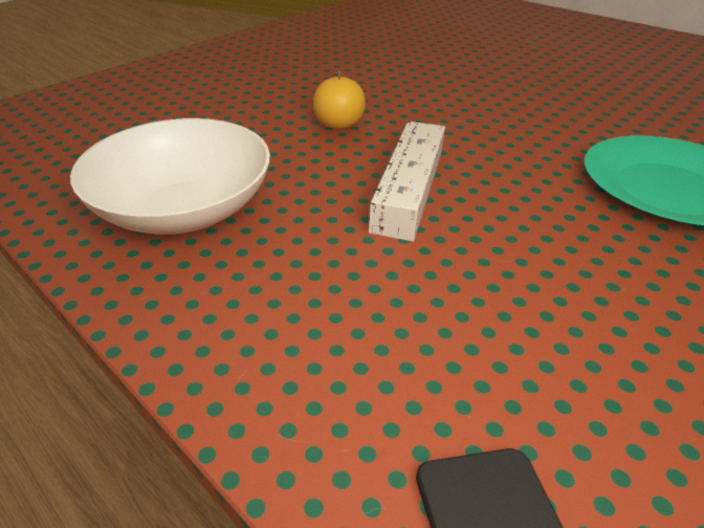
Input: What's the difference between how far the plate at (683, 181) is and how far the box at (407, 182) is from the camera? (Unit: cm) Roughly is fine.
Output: Compared with the box at (407, 182), the plate at (683, 181) is farther from the lens by 8 centimeters.
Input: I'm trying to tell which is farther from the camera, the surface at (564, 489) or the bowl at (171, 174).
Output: Of the surface at (564, 489) and the bowl at (171, 174), the more remote from the camera is the bowl at (171, 174).
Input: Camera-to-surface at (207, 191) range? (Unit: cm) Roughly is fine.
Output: The estimated depth of the surface at (207, 191) from the camera is 56 centimeters.
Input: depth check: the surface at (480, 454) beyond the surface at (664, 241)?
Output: No.
